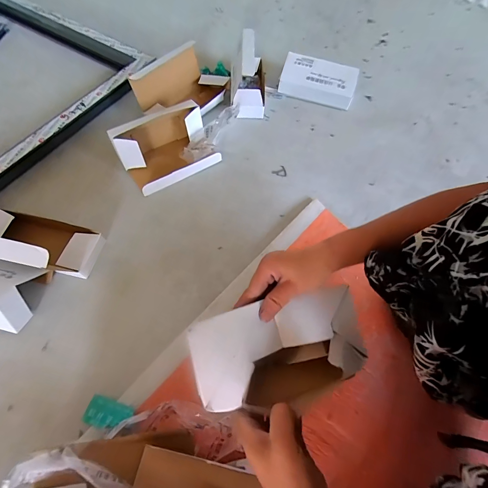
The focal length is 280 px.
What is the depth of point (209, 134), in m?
0.725
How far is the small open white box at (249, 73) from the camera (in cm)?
81.8
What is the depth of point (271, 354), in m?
0.317
